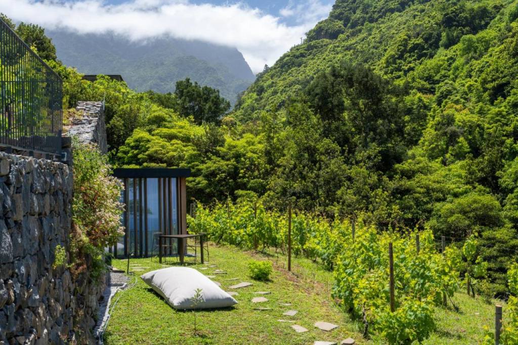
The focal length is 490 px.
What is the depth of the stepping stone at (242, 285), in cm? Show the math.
Edges: (229, 287), (252, 283)
Physical size ≈ 36.9 cm
Size in the image = √((252 − 229)² + (287 − 283)²) = 23 px
Distance from the camera = focal length × physical size ÷ size in the image = 490 × 36.9 ÷ 23 = 786.1 cm
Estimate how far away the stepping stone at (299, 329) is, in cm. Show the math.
Edges: (291, 325), (307, 331)
Physical size ≈ 20.2 cm
Size in the image = √((307 − 291)² + (331 − 325)²) = 17 px
Distance from the camera = focal length × physical size ÷ size in the image = 490 × 20.2 ÷ 17 = 582.2 cm
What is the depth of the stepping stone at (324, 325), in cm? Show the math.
Edges: (314, 323), (336, 327)
Physical size ≈ 28.1 cm
Size in the image = √((336 − 314)² + (327 − 323)²) = 22 px
Distance from the camera = focal length × physical size ÷ size in the image = 490 × 28.1 ÷ 22 = 625.9 cm
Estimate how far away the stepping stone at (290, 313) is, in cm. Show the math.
Edges: (283, 313), (297, 313)
Physical size ≈ 18.7 cm
Size in the image = 297 − 283 = 14 px
Distance from the camera = focal length × physical size ÷ size in the image = 490 × 18.7 ÷ 14 = 654.5 cm
